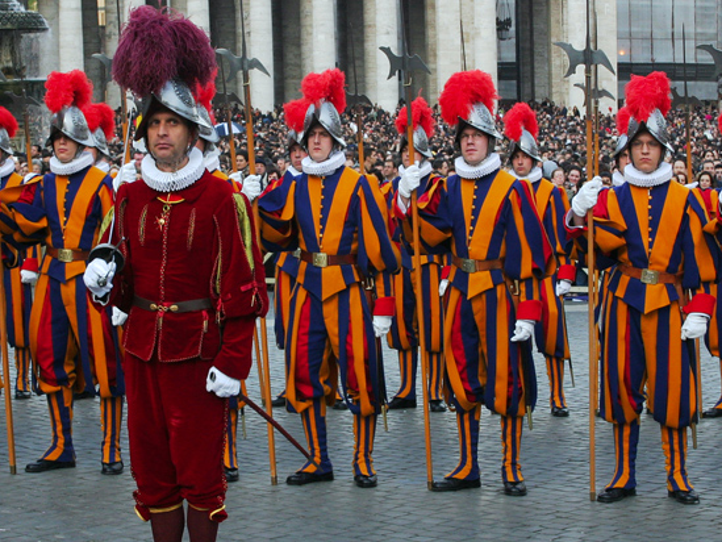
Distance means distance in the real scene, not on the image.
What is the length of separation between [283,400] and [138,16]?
6.41 meters

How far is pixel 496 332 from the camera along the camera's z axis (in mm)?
8382

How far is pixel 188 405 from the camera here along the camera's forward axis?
6016mm

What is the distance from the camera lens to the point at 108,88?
5599 centimetres

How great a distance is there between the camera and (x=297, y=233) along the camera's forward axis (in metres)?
8.89

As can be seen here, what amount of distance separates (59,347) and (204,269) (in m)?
3.21

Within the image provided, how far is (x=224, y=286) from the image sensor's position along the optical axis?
606cm

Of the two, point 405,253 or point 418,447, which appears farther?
point 405,253

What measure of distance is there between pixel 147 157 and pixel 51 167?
3.05 meters

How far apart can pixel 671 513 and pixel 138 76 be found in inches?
147

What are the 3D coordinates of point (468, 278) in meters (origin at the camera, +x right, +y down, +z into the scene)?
(0.61, 0.04, 8.48)

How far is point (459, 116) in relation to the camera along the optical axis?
8.50 meters

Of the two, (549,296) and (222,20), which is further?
(222,20)

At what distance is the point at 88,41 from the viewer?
203ft

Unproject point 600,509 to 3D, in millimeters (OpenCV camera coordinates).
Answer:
(1274, 1271, 8023)

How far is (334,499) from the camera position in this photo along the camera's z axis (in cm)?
831

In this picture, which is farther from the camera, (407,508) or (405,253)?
(405,253)

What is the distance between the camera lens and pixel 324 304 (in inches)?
339

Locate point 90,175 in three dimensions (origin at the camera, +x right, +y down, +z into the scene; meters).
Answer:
(-1.64, -0.58, 9.11)

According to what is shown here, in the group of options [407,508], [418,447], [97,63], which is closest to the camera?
[407,508]

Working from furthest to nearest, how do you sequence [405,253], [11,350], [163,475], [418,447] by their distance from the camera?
[11,350] → [405,253] → [418,447] → [163,475]

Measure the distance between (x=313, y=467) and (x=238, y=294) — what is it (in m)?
2.93

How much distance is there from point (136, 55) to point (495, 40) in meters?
53.1
